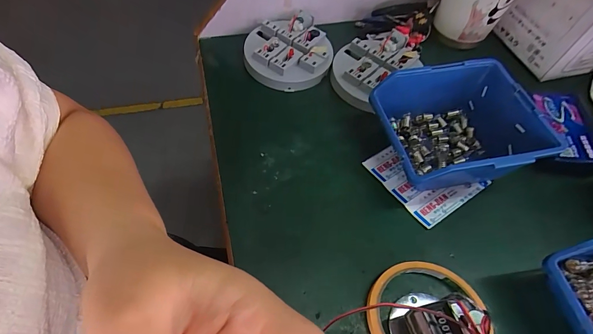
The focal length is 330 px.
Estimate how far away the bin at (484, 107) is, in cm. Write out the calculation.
Endpoints: (393, 147), (528, 94)
Physical size: about 13.7 cm
Apparent size = sqrt((528 - 393)^2 + (147 - 94)^2) = 145 px
Distance from the camera = focal length * physical size / apparent size = 330 * 13.7 / 145 = 31.2 cm
